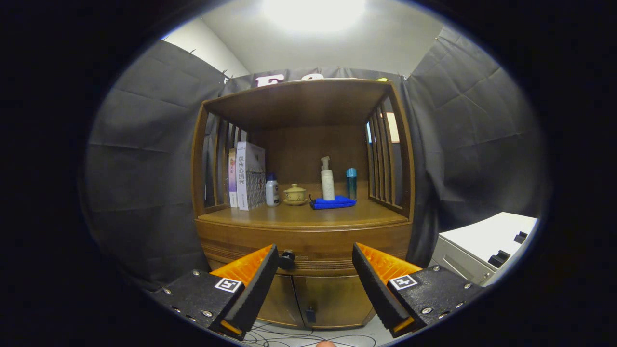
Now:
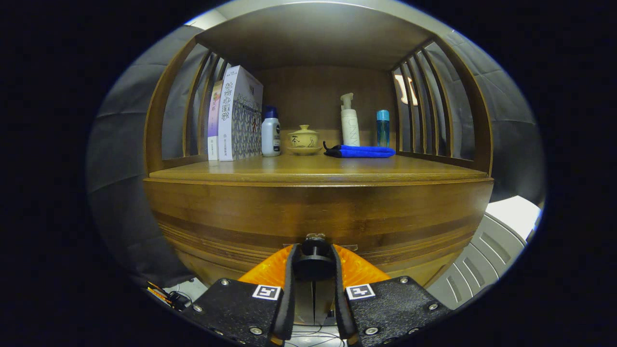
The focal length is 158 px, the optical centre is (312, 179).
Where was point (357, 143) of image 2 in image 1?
[332, 196]
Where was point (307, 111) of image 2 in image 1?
[299, 166]
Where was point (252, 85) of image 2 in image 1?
[257, 153]
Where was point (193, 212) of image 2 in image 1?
[229, 240]
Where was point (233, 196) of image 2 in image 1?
[252, 234]
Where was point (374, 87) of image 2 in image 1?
[350, 144]
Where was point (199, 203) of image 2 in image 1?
[234, 236]
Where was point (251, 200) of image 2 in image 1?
[260, 236]
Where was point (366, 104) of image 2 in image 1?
[343, 158]
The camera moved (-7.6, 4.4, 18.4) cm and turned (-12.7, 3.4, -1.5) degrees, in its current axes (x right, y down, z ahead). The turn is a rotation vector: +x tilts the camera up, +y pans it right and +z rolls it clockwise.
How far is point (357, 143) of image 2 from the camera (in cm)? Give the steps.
Match in image 1: (332, 196)
Lens distortion: too large to triangulate
Depth by eye ≈ 37.8 cm
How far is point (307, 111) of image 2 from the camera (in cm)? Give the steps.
Match in image 1: (299, 166)
Lens distortion: too large to triangulate
Depth by eye ≈ 44.2 cm
